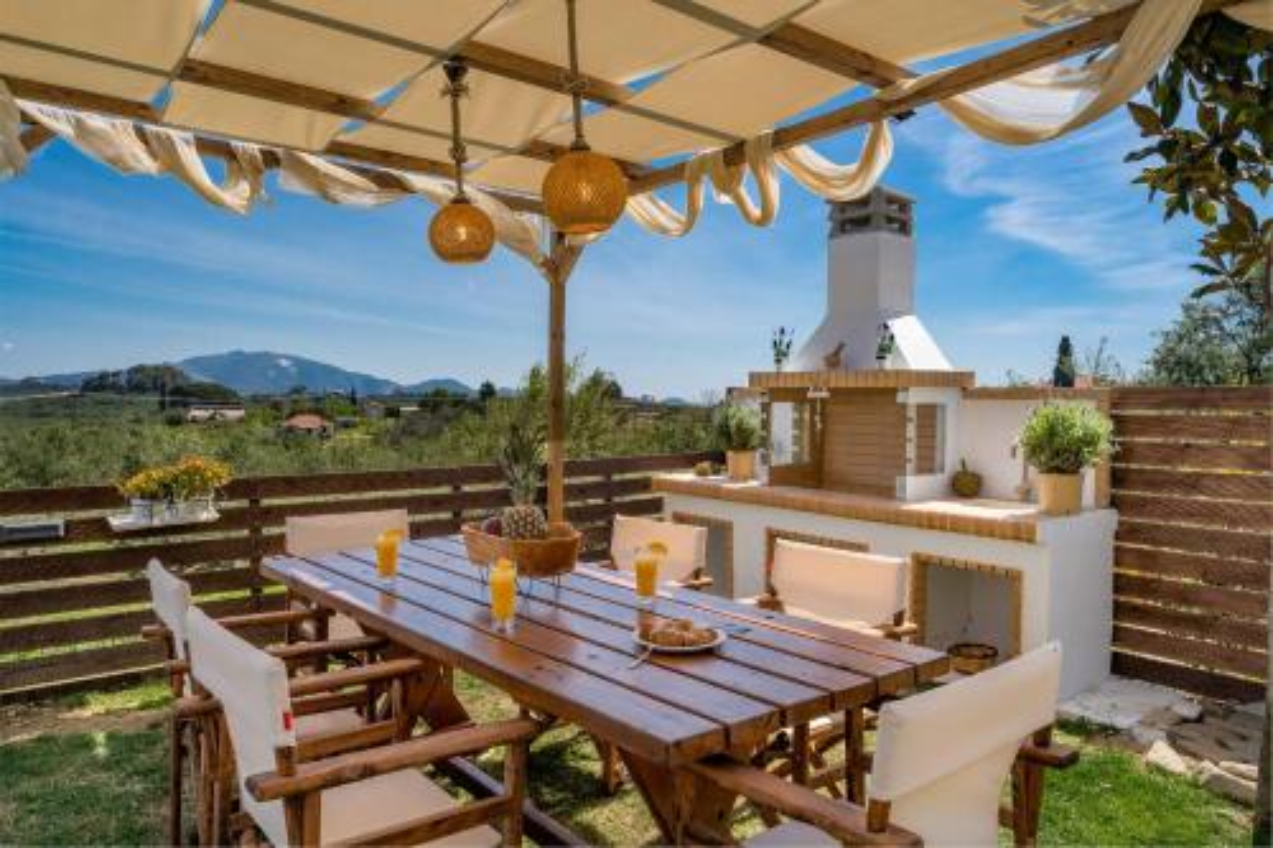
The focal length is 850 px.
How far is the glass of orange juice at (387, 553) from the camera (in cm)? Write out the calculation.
Edge pixels: (390, 529), (383, 578)
Actual span ~ 17.5 cm
Span in pixels = sqrt((390 - 383)**2 + (578 - 529)**2) = 49 px
Depth = focal length * actual span / span in pixels = 850 * 17.5 / 49 = 303.6 cm
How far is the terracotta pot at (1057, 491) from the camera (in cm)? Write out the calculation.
Edge pixels: (1036, 494), (1082, 494)
Actual span ~ 20.3 cm
Span in pixels = 1082 - 1036 = 46 px
Depth = focal length * actual span / span in pixels = 850 * 20.3 / 46 = 375.1 cm
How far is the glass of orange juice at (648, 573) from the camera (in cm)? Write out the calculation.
Edge pixels: (654, 541), (642, 598)
Actual span ~ 18.4 cm
Span in pixels = sqrt((654 - 642)**2 + (598 - 541)**2) = 58 px
Depth = focal length * actual span / span in pixels = 850 * 18.4 / 58 = 269.7 cm
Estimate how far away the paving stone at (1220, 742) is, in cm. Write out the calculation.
Edge pixels: (1168, 737), (1260, 737)
Actual span ~ 36.1 cm
Span in pixels = 1260 - 1168 = 92 px
Depth = focal length * actual span / span in pixels = 850 * 36.1 / 92 = 333.5 cm
